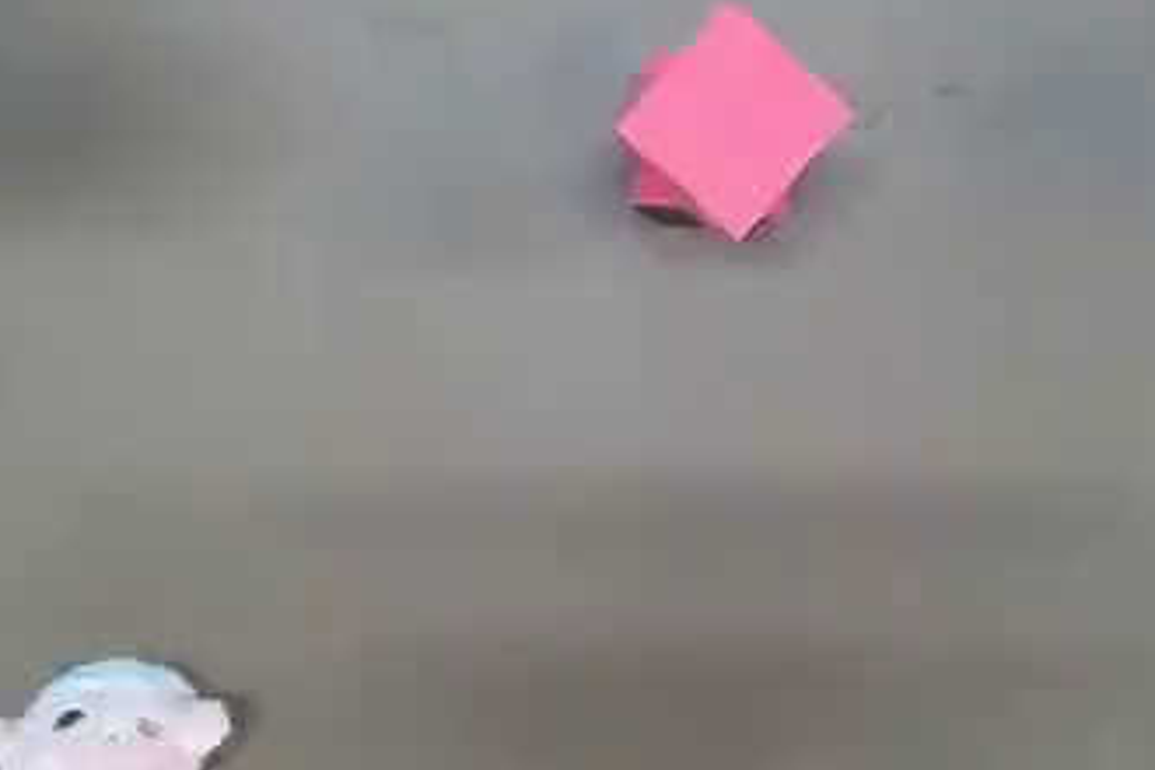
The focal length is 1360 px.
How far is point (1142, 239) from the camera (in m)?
0.598
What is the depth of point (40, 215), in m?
0.607
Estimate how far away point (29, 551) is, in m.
0.631
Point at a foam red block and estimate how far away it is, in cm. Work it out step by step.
Pixel: (729, 120)
Opposite edges: (649, 68), (786, 193)
Apparent size = √((786 − 649)² + (193 − 68)²) = 185 px
Real size ≈ 6.5 cm
Depth = focal length × real size ÷ apparent size = 1360 × 6.5 ÷ 185 = 47.8 cm
